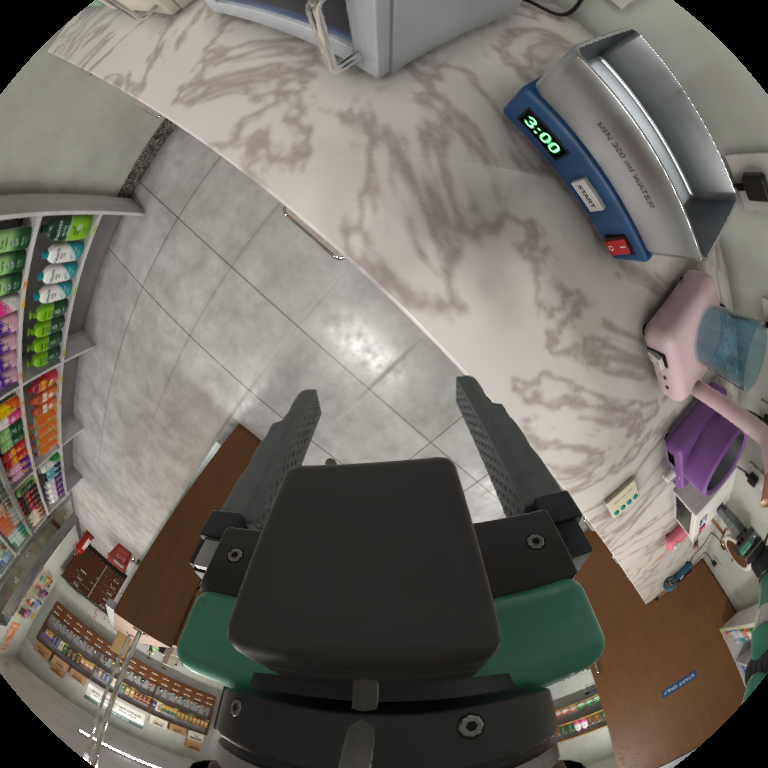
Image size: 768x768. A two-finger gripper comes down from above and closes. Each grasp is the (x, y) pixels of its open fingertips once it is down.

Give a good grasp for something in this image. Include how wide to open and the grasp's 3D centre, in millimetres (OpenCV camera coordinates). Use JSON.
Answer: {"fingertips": [[602, 508], [638, 481]], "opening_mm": 90, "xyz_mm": [437, 205, 380]}

